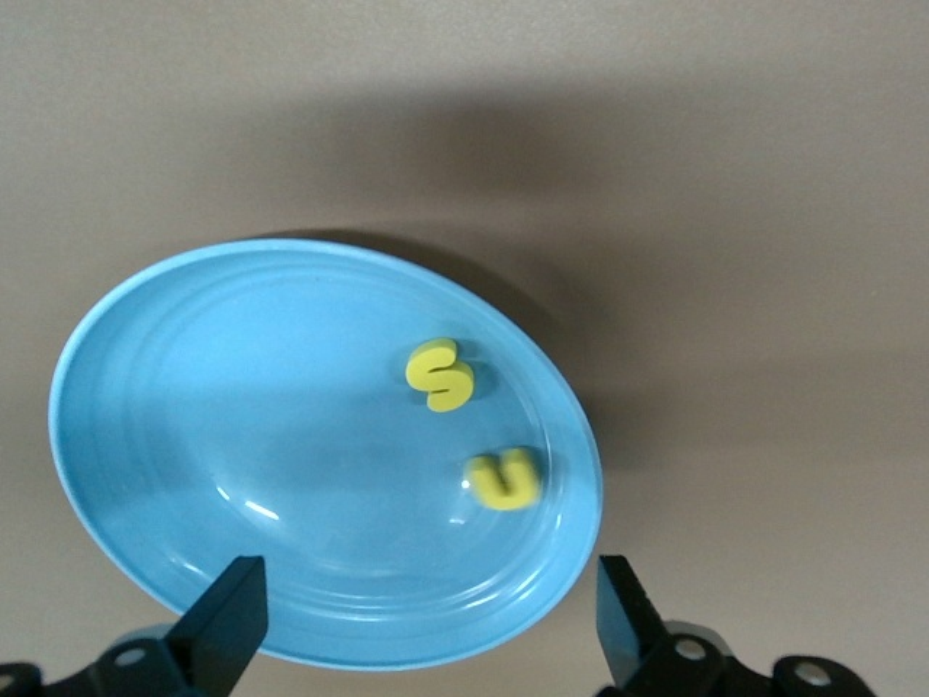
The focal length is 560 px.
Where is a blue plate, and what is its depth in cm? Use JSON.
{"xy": [237, 413], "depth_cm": 20.9}
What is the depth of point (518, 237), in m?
0.179
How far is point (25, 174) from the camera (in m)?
0.178
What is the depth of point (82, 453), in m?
0.204
